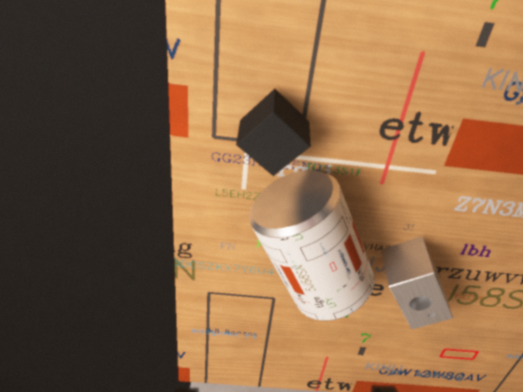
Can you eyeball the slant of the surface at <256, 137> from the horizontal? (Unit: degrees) 0°
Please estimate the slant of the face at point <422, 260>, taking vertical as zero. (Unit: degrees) 0°
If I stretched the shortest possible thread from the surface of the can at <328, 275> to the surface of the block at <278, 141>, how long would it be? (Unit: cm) 2 centimetres
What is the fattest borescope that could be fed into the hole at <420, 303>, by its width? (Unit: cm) 2 centimetres
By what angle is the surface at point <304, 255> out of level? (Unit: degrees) 0°
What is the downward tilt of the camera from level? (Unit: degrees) 52°
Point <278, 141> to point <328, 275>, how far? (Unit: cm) 11 centimetres
